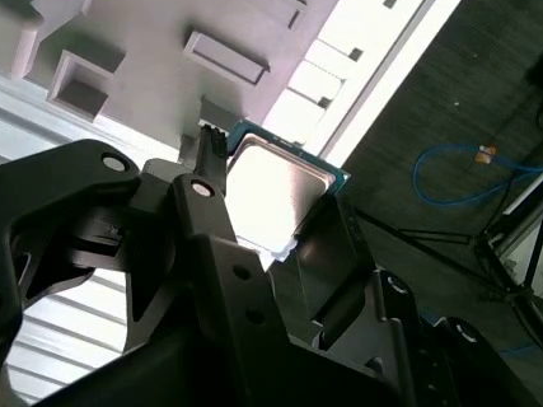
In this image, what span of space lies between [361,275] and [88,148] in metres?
0.073

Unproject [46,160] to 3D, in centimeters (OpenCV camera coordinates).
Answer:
(-4.4, -0.8, 9.6)

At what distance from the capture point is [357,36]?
35.4 centimetres

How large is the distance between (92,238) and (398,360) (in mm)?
66

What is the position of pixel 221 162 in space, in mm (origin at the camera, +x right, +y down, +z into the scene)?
(-13, -11, 134)

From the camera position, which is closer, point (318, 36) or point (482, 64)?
point (318, 36)

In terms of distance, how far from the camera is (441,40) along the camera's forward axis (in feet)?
3.971

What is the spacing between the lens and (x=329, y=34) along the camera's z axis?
1.154ft

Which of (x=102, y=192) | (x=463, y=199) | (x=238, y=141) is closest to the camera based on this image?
(x=102, y=192)

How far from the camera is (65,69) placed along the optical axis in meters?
0.307

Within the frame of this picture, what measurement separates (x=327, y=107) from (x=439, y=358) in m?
0.300

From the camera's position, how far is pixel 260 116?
0.374 metres

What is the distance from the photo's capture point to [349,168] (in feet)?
4.513

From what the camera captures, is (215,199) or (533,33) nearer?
(215,199)

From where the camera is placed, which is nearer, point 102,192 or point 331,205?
point 102,192

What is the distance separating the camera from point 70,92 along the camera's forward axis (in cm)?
33.0

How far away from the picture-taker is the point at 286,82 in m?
0.360

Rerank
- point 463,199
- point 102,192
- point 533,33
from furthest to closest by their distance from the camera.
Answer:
point 463,199 > point 533,33 > point 102,192

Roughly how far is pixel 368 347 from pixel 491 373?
0.028m

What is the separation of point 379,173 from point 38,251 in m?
1.342

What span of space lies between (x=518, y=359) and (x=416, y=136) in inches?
39.41

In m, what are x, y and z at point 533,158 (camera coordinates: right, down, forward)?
(0.693, -0.119, 1.388)

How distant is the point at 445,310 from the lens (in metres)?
1.660
